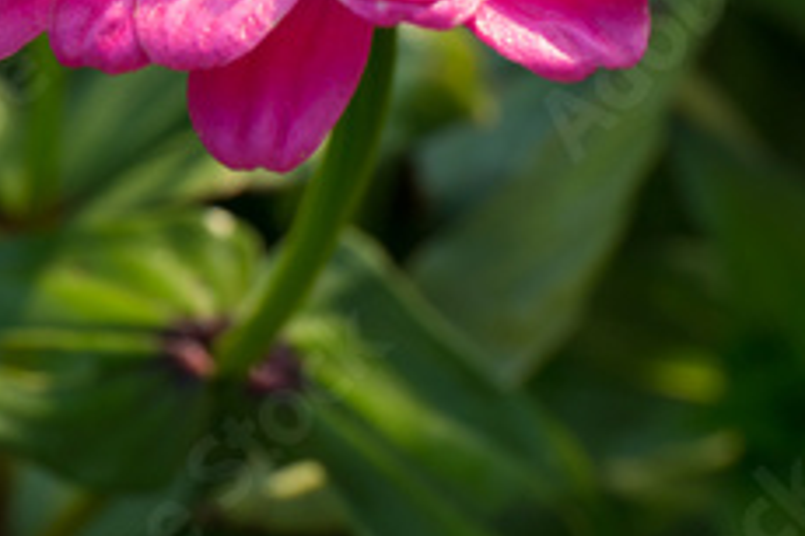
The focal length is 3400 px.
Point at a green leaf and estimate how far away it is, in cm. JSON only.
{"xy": [575, 162], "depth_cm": 29.9}
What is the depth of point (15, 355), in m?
0.261
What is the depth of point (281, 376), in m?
0.256
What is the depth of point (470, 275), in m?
0.297
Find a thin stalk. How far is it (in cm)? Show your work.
Pixel: (316, 215)
Edges: (236, 376), (393, 29)
Size in the image = √((393 − 236)² + (376 − 29)²) = 381 px
Actual size ≈ 2.6 cm
Distance from the camera = focal length × actual size / size in the image = 3400 × 2.6 / 381 = 23.2 cm
